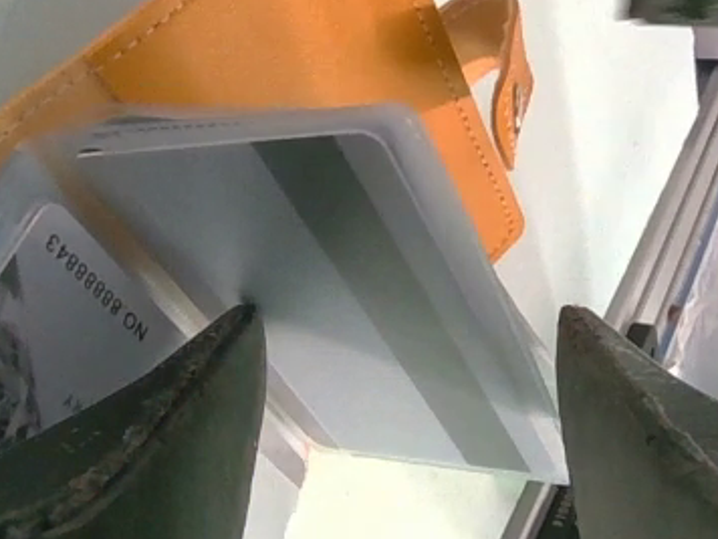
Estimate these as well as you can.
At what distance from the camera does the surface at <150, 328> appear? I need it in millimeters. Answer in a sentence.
The camera sees the surface at <150, 328> at a depth of 144 millimeters.
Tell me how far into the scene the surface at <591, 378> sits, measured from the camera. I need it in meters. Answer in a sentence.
The surface at <591, 378> has a depth from the camera of 0.113 meters.
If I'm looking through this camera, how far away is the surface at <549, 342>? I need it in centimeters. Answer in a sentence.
The distance from the camera to the surface at <549, 342> is 32.1 centimeters.
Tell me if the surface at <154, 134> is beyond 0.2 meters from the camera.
no
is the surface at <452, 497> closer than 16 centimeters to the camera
no
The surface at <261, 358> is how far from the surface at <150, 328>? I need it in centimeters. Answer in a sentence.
From the surface at <150, 328> to the surface at <261, 358> it is 1.9 centimeters.
